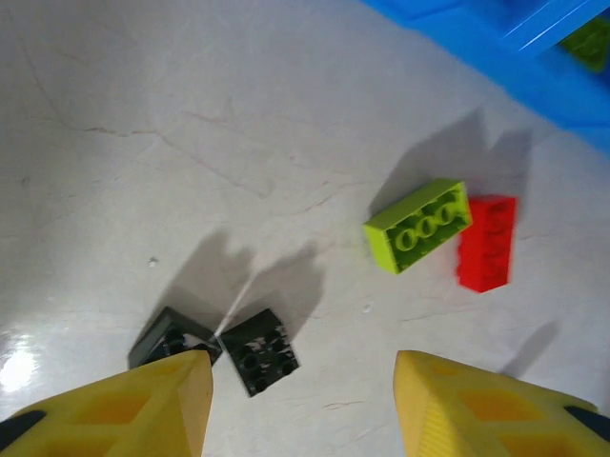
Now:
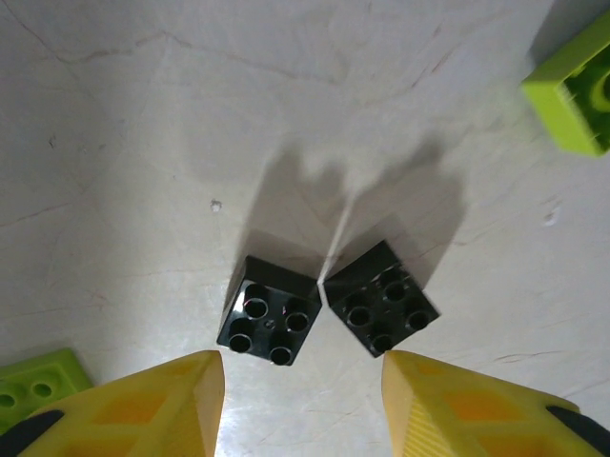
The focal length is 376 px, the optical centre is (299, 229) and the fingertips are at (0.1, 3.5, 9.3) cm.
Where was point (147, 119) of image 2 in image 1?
[119, 185]
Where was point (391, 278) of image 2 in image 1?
[276, 335]
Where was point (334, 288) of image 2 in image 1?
[229, 340]
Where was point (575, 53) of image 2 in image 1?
[391, 215]
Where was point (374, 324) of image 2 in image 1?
[257, 368]
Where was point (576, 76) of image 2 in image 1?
[391, 229]
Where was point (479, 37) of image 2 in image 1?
[346, 192]
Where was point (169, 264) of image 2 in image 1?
[94, 304]
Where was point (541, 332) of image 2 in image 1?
[353, 387]
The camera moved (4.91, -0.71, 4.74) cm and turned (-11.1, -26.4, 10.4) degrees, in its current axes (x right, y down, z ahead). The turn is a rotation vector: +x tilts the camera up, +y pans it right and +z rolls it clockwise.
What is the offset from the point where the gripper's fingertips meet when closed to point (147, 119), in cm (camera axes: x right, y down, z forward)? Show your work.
In image 1: (119, 185)
Lens distortion: small
Without the rotation = (119, 185) rotated by (11.1, 26.4, -10.4) degrees = (290, 133)
Disparity in x = 290 - 147 = 143 px
Pixels from centre = 290 - 299 = -9 px
Depth = (focal length * move right - pixels from centre * move ahead) / disparity = (376 * 4.91 - (-9) * 4.74) / 143 = (1846.16 - (-42.66)) / 143 = 1888.82 / 143 = 13.2 cm
Right of the camera = (x - centre x) * depth / focal length = (147 - 299) * 13.2 / 376 = -5.3 cm
Down from the camera = (y - centre y) * depth / focal length = (119 - 229) * 13.2 / 376 = -3.9 cm
From the fingertips = (right, down, depth) - fingertips = (-5.3, -3.9, 13.2) - (0.1, 3.5, 9.3) = (-5.4, -7.4, 3.9) cm
Between the fingers? no
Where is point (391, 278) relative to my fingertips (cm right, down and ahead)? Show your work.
In image 1: (276, 335)
Lens distortion: small
Without the rotation = (276, 335) rotated by (11.1, 26.4, -10.4) degrees = (470, 251)
Disparity in x = 470 - 391 = 79 px
Pixels from centre = 470 - 299 = 171 px
Depth = (focal length * move right - pixels from centre * move ahead) / disparity = (376 * 4.91 - 171 * 4.74) / 79 = (1846.16 - 810.54) / 79 = 1035.62 / 79 = 13.1 cm
Right of the camera = (x - centre x) * depth / focal length = (391 - 299) * 13.1 / 376 = 3.2 cm
Down from the camera = (y - centre y) * depth / focal length = (278 - 229) * 13.1 / 376 = 1.7 cm
From the fingertips = (right, down, depth) - fingertips = (3.2, 1.7, 13.1) - (0.1, 3.5, 9.3) = (3.1, -1.8, 3.8) cm
Between the fingers? no
